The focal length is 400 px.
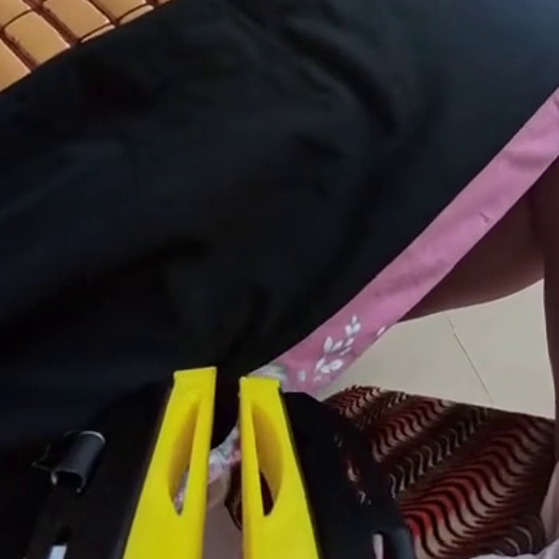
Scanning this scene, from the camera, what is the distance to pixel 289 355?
0.721ft

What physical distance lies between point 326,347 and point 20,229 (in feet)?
0.571

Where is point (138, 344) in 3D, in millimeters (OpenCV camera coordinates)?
(-62, 27, 170)

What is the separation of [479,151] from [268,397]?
9.42 inches

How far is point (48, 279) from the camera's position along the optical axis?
0.520ft

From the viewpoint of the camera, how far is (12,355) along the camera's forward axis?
155mm

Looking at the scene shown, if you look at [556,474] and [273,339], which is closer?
[273,339]

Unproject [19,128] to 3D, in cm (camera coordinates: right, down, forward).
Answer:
(-11.9, -7.8, 16.4)

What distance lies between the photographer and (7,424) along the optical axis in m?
0.143

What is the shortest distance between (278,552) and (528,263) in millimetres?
524

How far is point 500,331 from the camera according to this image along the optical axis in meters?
1.010

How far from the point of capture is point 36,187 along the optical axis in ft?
0.530

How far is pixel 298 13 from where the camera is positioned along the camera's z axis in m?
0.225

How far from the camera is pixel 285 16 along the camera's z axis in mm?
222

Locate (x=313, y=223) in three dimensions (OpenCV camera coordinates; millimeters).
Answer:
(17, -28, 202)

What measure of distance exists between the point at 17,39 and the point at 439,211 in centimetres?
27.1

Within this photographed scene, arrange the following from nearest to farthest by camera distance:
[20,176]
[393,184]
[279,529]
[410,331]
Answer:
1. [279,529]
2. [20,176]
3. [393,184]
4. [410,331]

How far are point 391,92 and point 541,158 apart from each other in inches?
7.23

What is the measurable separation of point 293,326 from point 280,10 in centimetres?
18.8

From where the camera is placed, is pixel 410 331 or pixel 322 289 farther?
pixel 410 331

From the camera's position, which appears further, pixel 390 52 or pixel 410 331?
pixel 410 331

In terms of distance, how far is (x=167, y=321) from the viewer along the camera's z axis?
0.572 ft

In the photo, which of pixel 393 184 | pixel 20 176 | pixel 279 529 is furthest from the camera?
pixel 393 184
